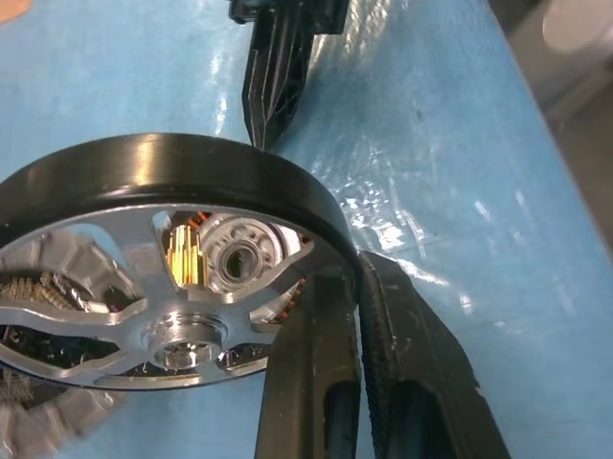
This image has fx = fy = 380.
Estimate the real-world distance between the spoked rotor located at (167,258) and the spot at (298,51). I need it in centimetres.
14.1 cm
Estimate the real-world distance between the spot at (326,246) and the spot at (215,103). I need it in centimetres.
17.9 cm
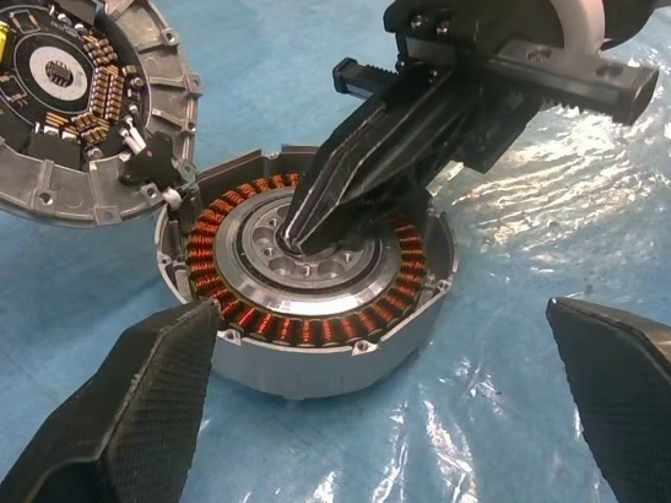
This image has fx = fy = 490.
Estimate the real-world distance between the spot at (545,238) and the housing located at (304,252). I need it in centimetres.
11.6 cm
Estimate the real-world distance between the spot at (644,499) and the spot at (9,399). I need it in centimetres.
15.2 cm
